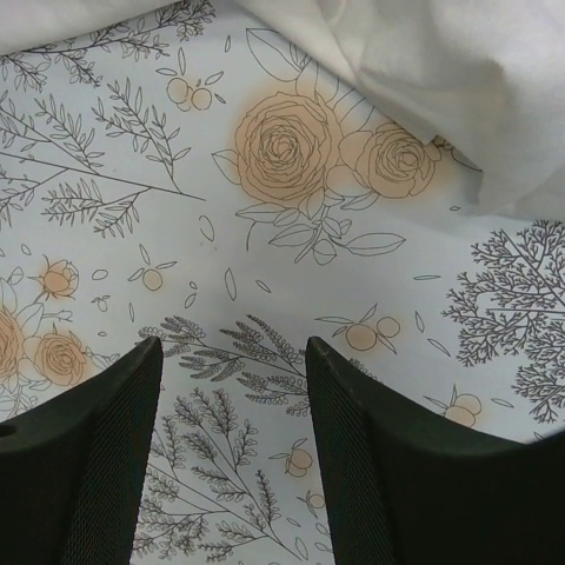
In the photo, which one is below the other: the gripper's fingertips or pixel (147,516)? Pixel (147,516)
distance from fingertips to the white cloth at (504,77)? Around 101 millimetres
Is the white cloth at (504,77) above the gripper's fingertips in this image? Yes
